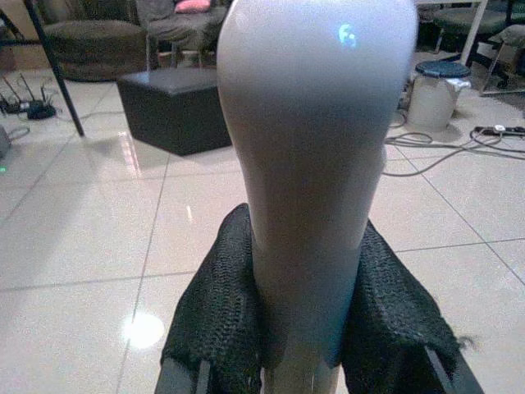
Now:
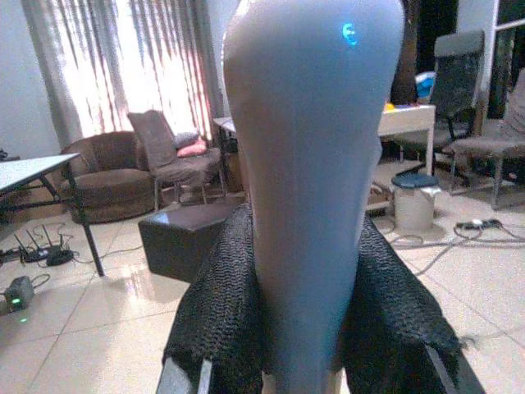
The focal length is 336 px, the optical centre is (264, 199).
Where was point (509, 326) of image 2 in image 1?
[496, 237]
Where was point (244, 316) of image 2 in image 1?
on the gripper
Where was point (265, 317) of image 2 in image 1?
on the gripper
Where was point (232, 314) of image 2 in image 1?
on the gripper
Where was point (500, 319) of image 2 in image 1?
[489, 230]
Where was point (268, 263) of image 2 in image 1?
on the gripper
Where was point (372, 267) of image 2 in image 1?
on the gripper
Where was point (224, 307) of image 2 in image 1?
on the gripper
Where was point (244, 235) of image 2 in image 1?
on the gripper
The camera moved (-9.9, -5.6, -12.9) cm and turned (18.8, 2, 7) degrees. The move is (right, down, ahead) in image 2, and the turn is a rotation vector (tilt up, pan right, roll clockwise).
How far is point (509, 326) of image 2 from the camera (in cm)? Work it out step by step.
In image 1: (496, 237)
Lens distortion: small
Without the rotation = (496, 237) rotated by (-18.8, -2, -7) degrees = (507, 324)
Disparity in x = 507 - 509 = -2 px, too small to triangulate
Depth ~ 107.2 cm
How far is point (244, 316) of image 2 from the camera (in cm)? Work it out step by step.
In image 1: it moves with the camera, so can't triangulate
Depth ~ 5.6 cm
